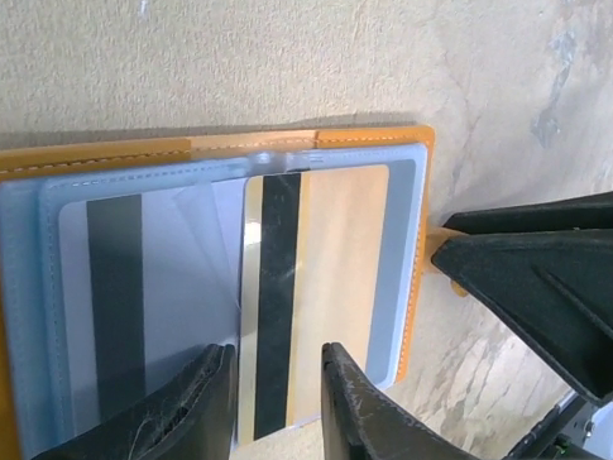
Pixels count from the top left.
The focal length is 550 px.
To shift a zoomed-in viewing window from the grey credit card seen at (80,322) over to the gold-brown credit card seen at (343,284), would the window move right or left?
right

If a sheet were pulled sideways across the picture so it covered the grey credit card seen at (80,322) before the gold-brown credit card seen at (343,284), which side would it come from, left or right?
left

